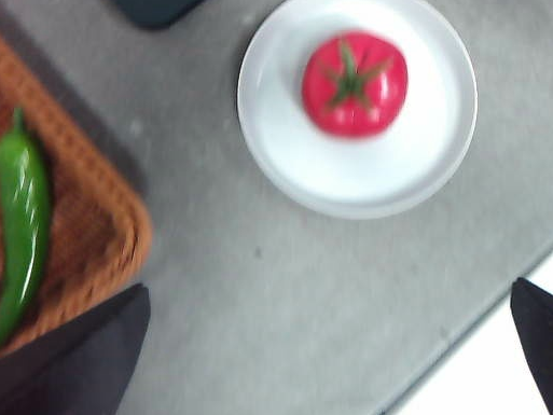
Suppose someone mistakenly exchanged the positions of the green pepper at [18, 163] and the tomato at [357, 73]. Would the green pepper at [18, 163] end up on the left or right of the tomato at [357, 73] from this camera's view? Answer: Right.
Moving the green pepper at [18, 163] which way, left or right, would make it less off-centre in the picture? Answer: Right.
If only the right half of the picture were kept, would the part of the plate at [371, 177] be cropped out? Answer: No.
